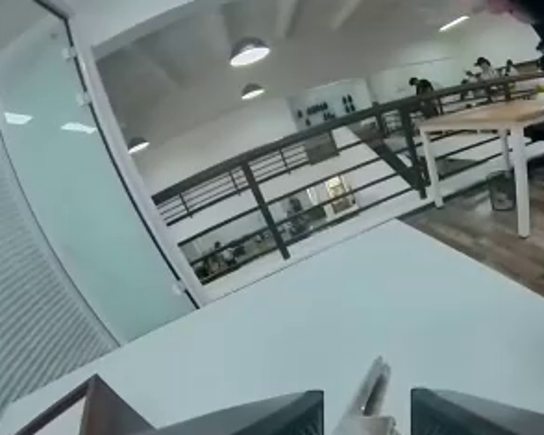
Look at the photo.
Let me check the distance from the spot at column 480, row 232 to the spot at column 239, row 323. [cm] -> 188.2 cm or so.
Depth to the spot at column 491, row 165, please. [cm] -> Estimated at 228.6 cm.
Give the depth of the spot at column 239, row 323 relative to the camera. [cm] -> Approximately 40.8 cm.
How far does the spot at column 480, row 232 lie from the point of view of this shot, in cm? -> 157.3 cm, roughly.
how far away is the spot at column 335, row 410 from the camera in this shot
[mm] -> 200 mm from the camera.
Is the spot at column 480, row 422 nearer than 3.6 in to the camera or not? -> yep
